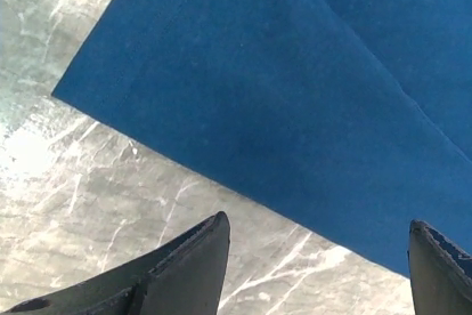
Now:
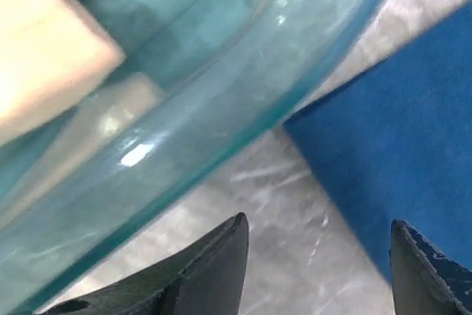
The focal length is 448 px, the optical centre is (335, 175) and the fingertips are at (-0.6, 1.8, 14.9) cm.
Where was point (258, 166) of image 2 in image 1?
[57, 130]
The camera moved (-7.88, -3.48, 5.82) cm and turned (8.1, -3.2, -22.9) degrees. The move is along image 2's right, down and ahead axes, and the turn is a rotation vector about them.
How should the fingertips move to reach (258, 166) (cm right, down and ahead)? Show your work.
Same point in image 1: (57, 130)
Lens distortion: small
With the camera's turn undone = (57, 130) rotated by (-8.1, 3.2, 22.9) degrees = (120, 98)
Shift in x = 120 - 258 = -138 px
Pixels from centre = 120 - 335 = -215 px
Depth = (focal length * move right - pixels from centre * move ahead) / shift = (448 * (-7.88) - (-215) * 5.82) / (-138) = (-3530.24 - (-1251.3)) / (-138) = -2278.94 / (-138) = 16.5 cm
Right of the camera = (x - centre x) * depth / focal length = (258 - 335) * 16.5 / 448 = -2.8 cm
Down from the camera = (y - centre y) * depth / focal length = (166 - 175) * 16.5 / 448 = -0.3 cm
From the fingertips = (right, down, depth) - fingertips = (-2.8, -0.3, 16.5) - (-0.6, 1.8, 14.9) = (-2.2, -2.1, 1.6) cm
Between the fingers? no
